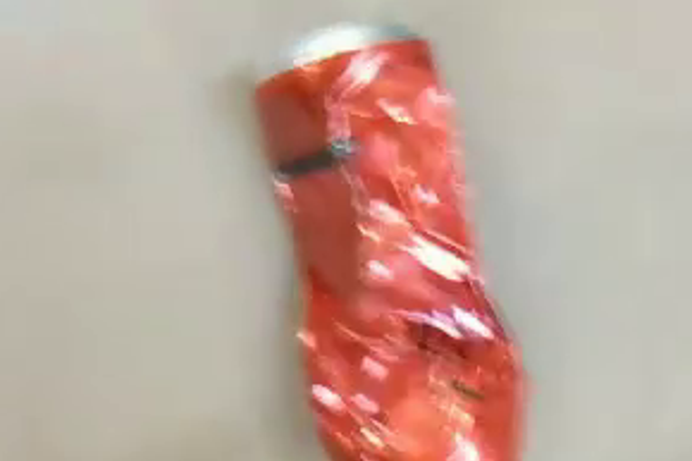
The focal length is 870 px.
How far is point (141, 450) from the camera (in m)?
0.260
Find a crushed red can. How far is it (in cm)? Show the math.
Location: (414, 364)
Opposite edges: (305, 289), (474, 246)
Size in pixels = sqrt((474 - 305)^2 + (289 - 246)^2) = 174 px
Physical size ≈ 4.7 cm
Depth = focal length * physical size / size in pixels = 870 * 4.7 / 174 = 23.5 cm
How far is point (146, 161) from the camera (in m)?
0.255
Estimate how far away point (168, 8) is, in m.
0.253
